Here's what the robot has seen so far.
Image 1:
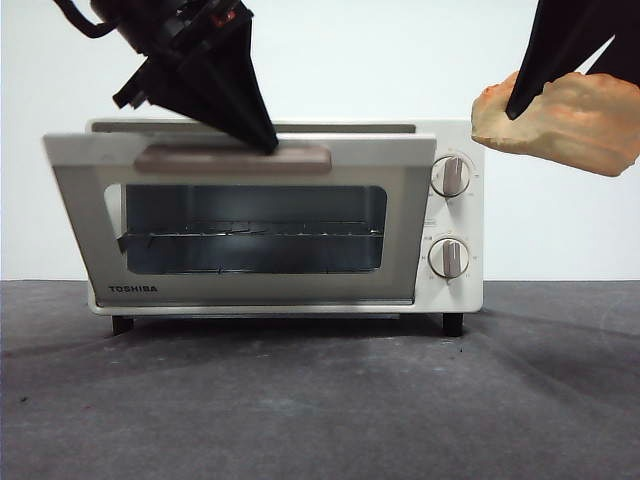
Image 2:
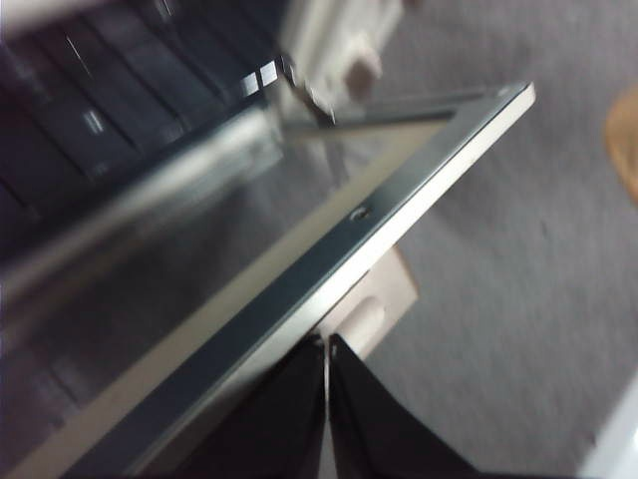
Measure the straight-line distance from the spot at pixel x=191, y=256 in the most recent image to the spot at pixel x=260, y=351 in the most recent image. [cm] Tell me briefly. My estimate is 18.7cm.
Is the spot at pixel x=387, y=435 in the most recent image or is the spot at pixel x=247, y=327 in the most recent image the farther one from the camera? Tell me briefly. Farther: the spot at pixel x=247, y=327 in the most recent image
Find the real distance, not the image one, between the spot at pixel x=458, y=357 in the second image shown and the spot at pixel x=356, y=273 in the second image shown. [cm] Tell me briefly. Approximately 22.3cm.
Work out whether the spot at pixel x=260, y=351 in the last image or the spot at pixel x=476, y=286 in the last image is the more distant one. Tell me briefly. The spot at pixel x=476, y=286 in the last image is the more distant one.
